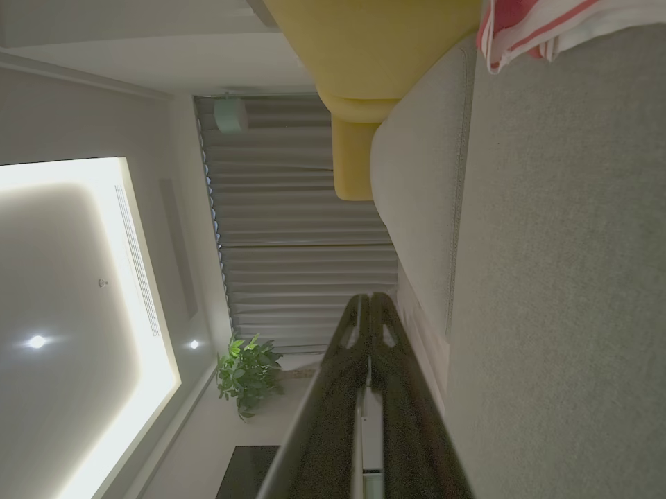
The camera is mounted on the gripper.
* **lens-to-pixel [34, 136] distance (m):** 2.16
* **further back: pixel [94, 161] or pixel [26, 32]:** pixel [94, 161]
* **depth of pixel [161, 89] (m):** 3.18
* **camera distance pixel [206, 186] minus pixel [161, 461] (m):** 0.82
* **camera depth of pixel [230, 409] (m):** 3.44
